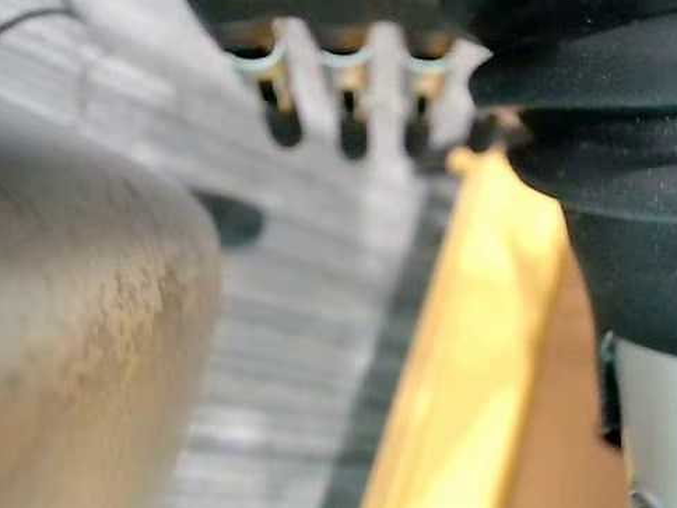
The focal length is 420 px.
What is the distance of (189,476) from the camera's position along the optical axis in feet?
1.842

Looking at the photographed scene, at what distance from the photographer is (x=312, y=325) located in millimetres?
612

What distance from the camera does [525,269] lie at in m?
0.507

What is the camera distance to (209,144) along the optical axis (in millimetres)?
534

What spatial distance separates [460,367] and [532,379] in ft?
0.327

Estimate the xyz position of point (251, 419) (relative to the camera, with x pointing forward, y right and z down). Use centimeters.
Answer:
(58.9, -11.7, 22.3)

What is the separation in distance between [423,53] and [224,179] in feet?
1.527

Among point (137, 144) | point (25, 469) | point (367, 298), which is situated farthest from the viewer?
point (367, 298)

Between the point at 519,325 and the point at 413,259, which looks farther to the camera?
the point at 413,259

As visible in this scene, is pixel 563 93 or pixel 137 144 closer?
pixel 563 93

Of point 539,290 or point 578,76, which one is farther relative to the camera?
point 539,290

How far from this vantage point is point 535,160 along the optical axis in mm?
65

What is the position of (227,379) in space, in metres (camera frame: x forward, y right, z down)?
(0.571, -0.145, 0.165)

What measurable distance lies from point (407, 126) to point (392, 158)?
49.3cm

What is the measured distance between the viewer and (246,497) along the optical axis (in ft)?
1.953

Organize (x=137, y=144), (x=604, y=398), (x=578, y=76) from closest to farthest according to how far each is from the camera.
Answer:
1. (x=578, y=76)
2. (x=604, y=398)
3. (x=137, y=144)

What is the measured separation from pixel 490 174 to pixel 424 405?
27.5 cm

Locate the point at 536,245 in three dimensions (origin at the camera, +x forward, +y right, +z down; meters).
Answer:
(0.510, 0.247, -0.011)

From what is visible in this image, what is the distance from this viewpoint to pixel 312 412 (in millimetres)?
624

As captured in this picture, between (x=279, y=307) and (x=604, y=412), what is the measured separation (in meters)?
0.534

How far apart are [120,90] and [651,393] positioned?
566mm

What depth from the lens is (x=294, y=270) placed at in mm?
593

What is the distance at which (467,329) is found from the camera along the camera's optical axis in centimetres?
48.0
